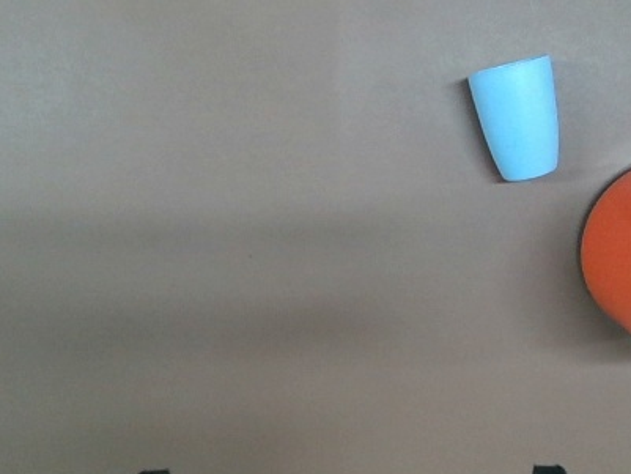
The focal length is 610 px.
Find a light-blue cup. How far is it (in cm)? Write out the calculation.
Position in the image: (513, 93)
Endpoints: (507, 63), (536, 177)
Size in the image = √((536 − 507)² + (177 − 63)²) = 118 px
Actual size ≈ 10.9 cm
Distance from the camera = focal length × actual size / size in the image = 610 × 10.9 / 118 = 56.3 cm
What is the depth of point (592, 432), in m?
0.68
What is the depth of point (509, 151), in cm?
57.4
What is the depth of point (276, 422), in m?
0.69
